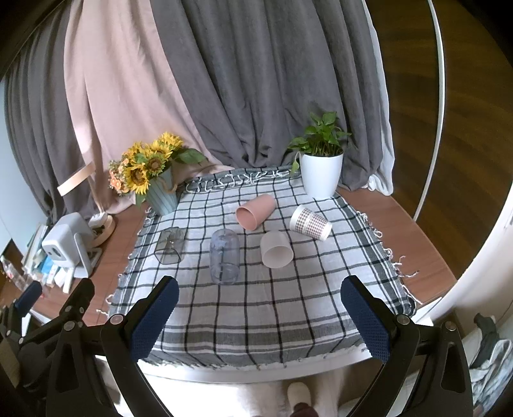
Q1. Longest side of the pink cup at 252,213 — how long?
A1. 0.119 m

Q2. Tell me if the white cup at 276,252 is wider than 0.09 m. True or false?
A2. false

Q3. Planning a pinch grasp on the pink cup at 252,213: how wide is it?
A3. 0.066 m

